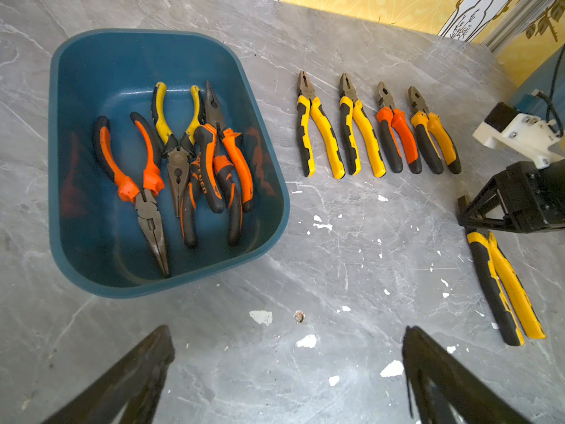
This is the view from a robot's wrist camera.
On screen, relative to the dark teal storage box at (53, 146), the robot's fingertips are lower.
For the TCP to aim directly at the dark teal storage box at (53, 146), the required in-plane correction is 16.5 centimeters left and 4.6 centimeters up.
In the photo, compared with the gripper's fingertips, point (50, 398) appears lower.
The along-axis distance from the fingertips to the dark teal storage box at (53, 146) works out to 10.6 centimeters.
